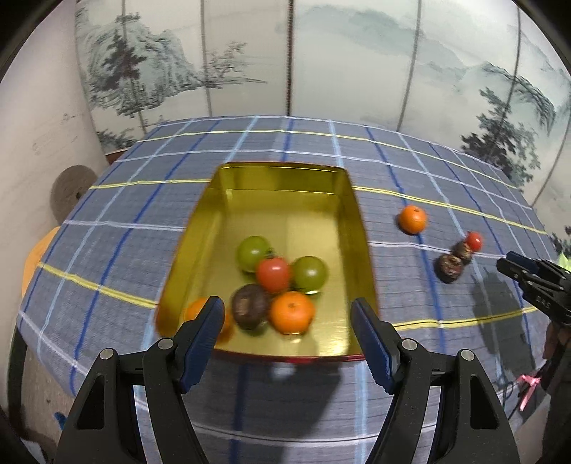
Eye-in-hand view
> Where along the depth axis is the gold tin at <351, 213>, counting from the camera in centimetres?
25.3 centimetres
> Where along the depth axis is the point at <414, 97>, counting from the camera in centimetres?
66.6 centimetres
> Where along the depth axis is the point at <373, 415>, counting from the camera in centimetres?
13.5 centimetres
